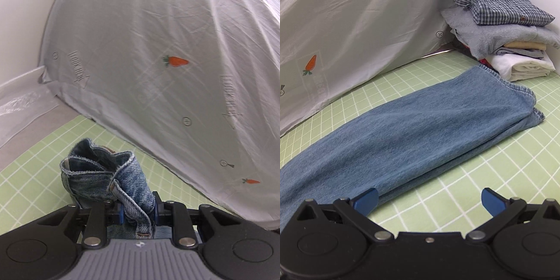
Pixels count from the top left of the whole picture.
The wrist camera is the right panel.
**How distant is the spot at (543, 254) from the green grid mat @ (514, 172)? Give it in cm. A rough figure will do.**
About 20 cm, straight-line.

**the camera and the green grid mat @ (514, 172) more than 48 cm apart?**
No

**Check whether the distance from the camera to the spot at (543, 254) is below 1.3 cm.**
No

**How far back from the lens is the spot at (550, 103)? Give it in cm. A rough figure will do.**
It's 29 cm away.

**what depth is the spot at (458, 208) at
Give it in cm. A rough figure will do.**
Maybe 19 cm.

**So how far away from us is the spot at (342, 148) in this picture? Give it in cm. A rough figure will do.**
Roughly 27 cm from the viewpoint.

